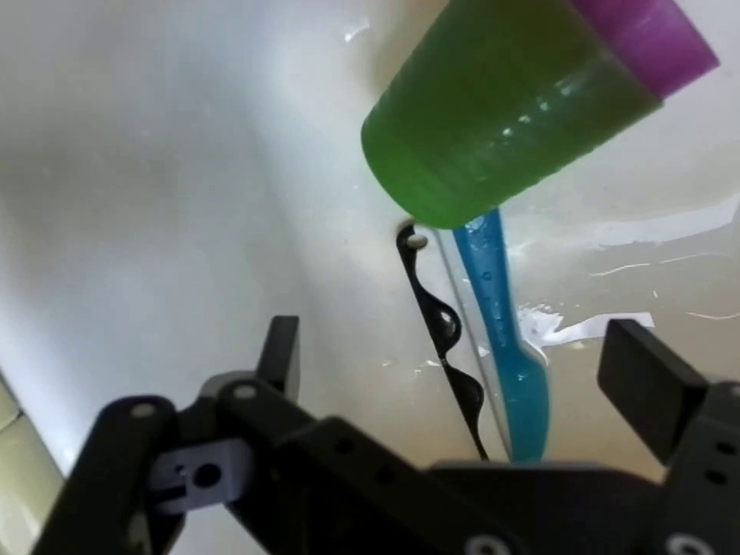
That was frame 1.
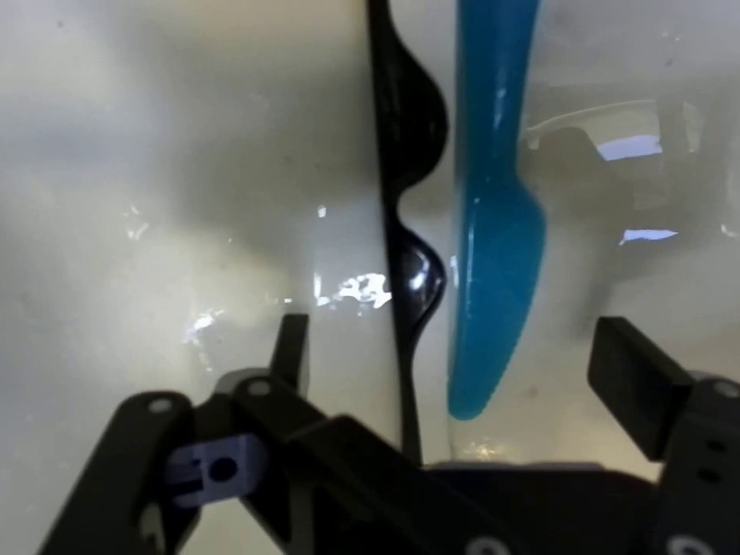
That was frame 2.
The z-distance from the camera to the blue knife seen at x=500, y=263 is 13.4 centimeters.
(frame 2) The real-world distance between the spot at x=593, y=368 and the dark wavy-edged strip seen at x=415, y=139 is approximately 8.1 centimeters.
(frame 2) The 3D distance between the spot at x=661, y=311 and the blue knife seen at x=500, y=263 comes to 7.1 centimeters.
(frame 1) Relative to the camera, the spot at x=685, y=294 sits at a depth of 26.3 centimeters.
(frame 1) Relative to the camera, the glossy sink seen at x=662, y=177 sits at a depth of 24.3 centimeters.
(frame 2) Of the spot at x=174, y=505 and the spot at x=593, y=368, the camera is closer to the spot at x=174, y=505.
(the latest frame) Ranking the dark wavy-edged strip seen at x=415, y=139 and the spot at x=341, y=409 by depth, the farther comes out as the spot at x=341, y=409.
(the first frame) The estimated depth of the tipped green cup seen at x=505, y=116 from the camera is 17.6 centimeters.
